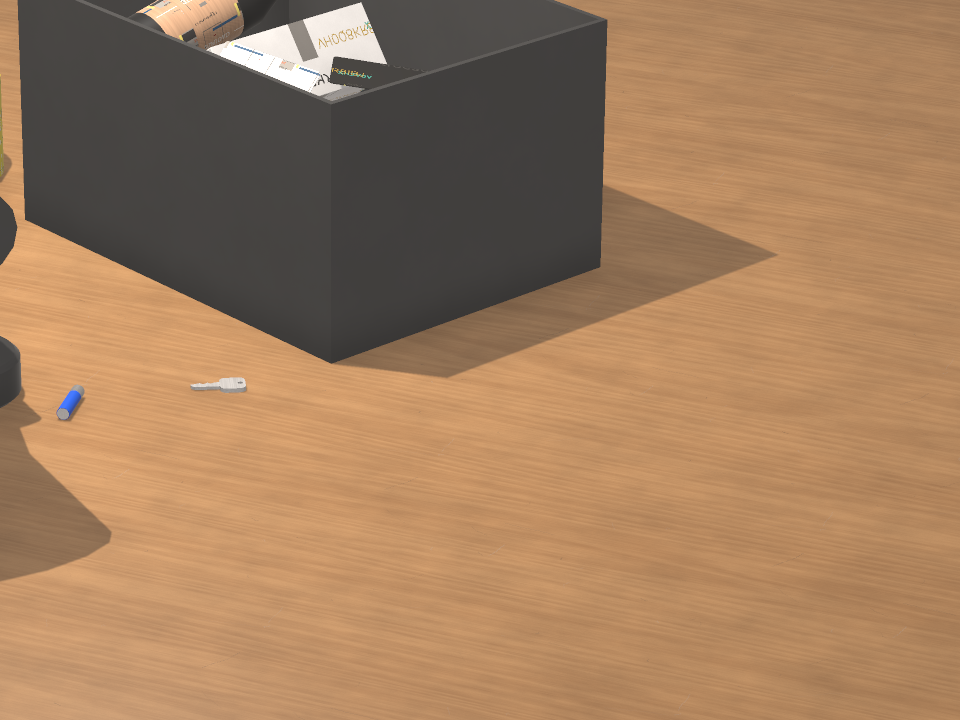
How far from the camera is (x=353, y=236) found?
3.253 metres

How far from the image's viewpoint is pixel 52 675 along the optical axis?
9.205 ft

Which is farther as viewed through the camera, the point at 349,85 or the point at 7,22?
the point at 7,22

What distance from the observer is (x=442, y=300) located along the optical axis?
10.982ft

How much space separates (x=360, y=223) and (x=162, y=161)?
0.695 feet

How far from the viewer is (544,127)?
11.046ft

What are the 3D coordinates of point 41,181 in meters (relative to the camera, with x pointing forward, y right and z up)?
(3.512, -0.373, 0.152)

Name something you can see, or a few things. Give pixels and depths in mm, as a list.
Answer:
- key (223,385): 3232 mm

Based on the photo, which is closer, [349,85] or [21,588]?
[21,588]

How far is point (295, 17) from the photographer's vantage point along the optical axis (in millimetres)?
3673

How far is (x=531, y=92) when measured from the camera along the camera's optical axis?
10.968 feet

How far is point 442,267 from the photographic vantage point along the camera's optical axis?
10.942 ft

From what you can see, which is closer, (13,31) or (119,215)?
(119,215)

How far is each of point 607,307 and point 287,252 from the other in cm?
28.3

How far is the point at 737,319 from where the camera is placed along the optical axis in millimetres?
3373

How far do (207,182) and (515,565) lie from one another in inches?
20.97

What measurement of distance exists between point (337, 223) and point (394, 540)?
13.40 inches

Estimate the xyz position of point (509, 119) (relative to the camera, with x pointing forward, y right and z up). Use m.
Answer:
(3.335, 0.024, 0.194)
